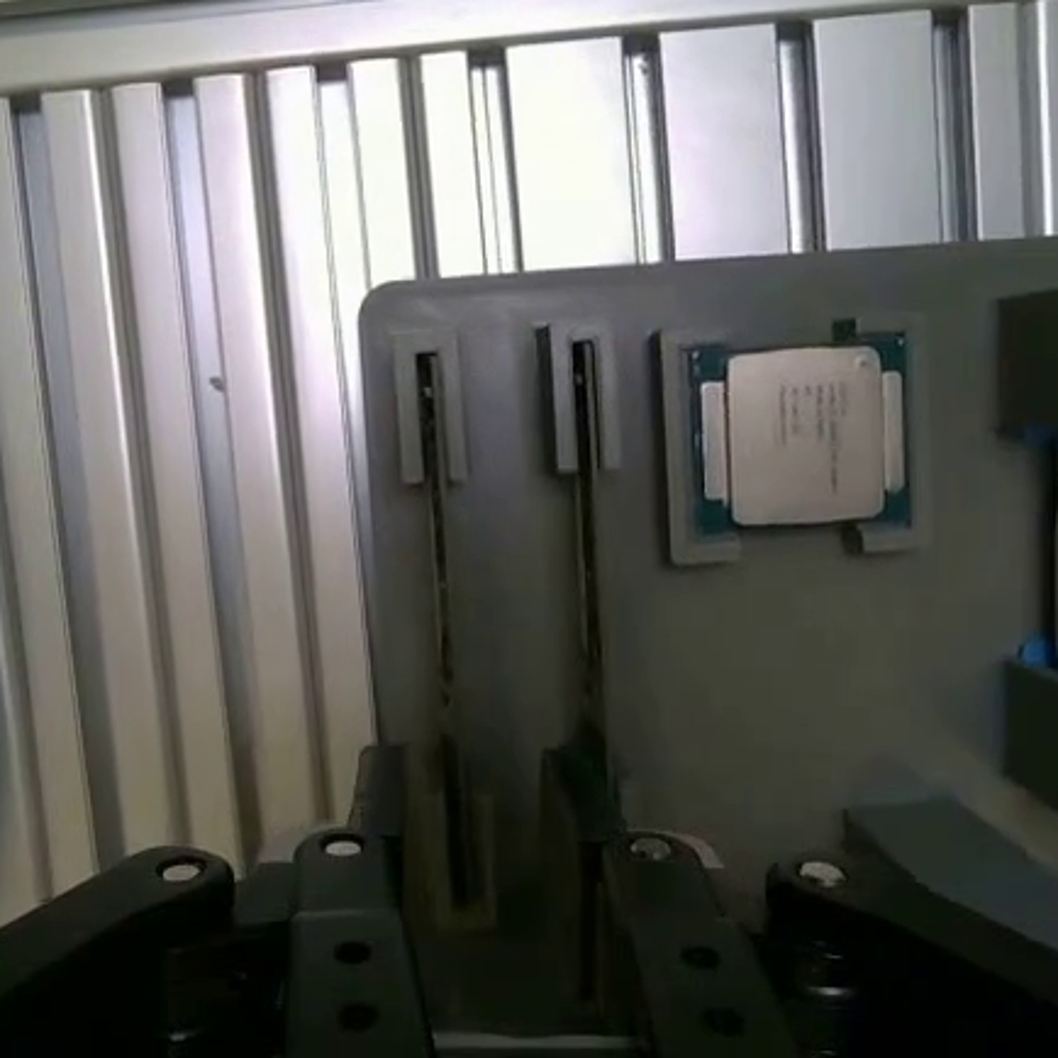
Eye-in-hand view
### Give the horizontal direction the square silver processor chip at [805, 405] has to move in to be centred in the image.
Left.

### Does the square silver processor chip at [805, 405] span more than 5 centimetres in width? Answer yes or no.
No.

